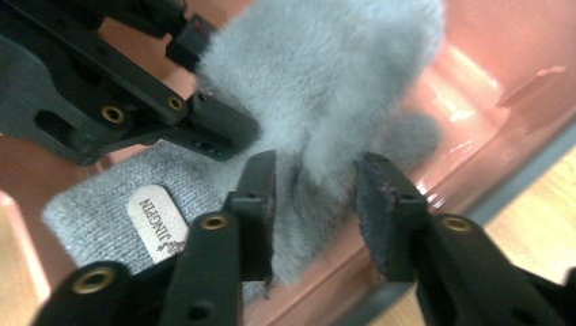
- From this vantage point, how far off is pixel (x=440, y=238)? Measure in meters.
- The z-distance from the camera to pixel (x=440, y=238) is 0.061 m.
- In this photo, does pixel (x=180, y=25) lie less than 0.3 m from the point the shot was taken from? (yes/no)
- Yes
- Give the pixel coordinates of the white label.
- (x=156, y=220)
